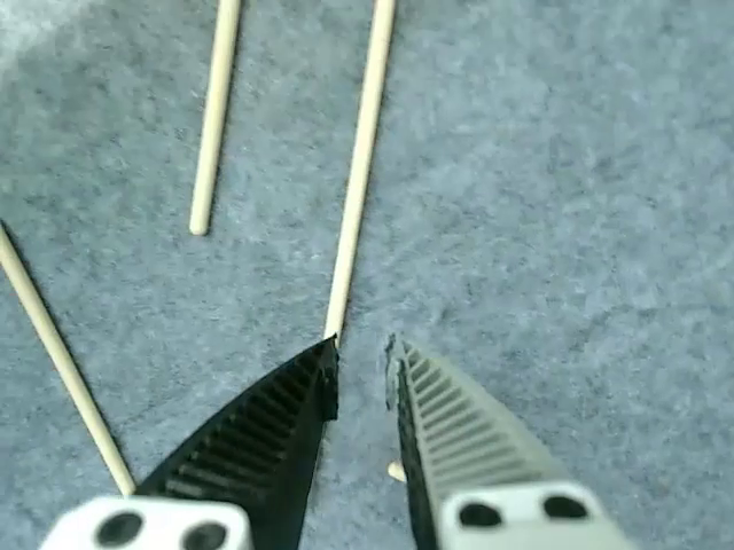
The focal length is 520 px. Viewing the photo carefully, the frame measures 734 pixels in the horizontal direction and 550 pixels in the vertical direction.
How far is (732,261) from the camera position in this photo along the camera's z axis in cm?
16.8

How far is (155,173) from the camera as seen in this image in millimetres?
168

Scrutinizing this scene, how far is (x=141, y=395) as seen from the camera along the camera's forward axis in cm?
20.0

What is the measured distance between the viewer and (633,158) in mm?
158

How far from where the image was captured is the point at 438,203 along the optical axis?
0.17 meters

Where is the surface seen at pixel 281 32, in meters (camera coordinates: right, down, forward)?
(-0.025, -0.070, 0.151)

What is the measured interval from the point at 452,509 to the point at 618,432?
147mm

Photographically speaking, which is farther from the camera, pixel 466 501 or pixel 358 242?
pixel 358 242

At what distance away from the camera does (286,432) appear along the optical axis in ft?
0.32

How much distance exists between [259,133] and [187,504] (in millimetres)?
116

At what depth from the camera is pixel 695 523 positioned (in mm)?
206

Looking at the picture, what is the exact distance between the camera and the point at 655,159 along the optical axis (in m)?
0.16

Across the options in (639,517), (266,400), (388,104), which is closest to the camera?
(266,400)

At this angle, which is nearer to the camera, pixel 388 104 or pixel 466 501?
pixel 466 501

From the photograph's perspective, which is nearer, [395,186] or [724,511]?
[395,186]

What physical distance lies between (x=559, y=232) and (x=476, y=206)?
2.8cm

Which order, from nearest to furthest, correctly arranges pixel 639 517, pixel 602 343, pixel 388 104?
pixel 388 104 → pixel 602 343 → pixel 639 517

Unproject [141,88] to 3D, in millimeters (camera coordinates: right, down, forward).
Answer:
(-69, -57, 159)

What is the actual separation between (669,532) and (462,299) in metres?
0.13

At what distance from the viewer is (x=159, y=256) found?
178mm

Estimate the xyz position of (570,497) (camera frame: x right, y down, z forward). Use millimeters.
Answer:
(29, 32, 75)

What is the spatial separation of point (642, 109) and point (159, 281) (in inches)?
6.48

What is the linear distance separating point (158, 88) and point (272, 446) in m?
0.12
